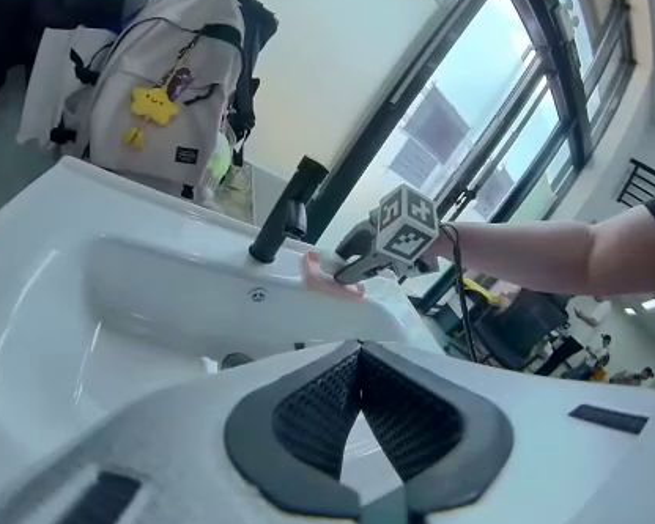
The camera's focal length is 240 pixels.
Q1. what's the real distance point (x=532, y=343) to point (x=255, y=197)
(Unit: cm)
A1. 240.6 cm

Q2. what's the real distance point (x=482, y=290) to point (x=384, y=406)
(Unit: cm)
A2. 258.2 cm

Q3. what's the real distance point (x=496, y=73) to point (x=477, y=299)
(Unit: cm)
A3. 199.5 cm

